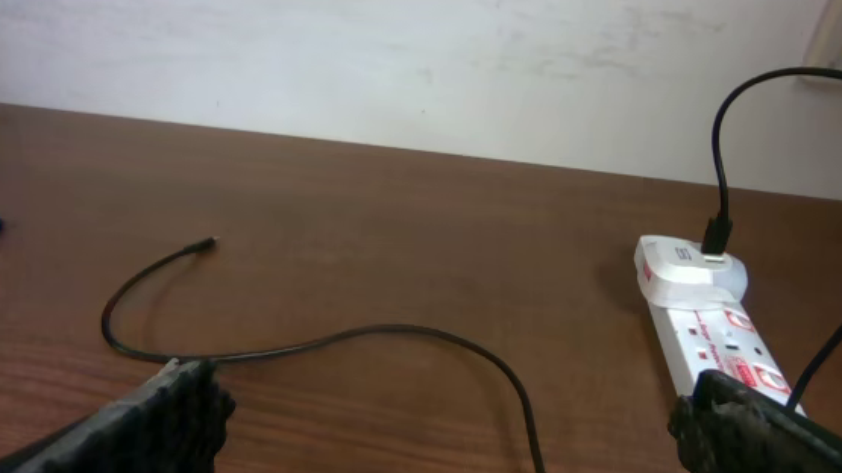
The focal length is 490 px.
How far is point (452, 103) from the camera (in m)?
0.602
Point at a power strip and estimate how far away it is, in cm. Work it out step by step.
Location: (694, 284)
Edge pixels: (659, 339), (744, 310)
Span in pixels = √((744 − 659)² + (339 − 310)²) = 90 px
True span ≈ 6.5 cm
Distance = focal length × true span ÷ span in pixels = 490 × 6.5 ÷ 90 = 35.4 cm
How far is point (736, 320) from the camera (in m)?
0.345
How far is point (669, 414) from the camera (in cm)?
30.5
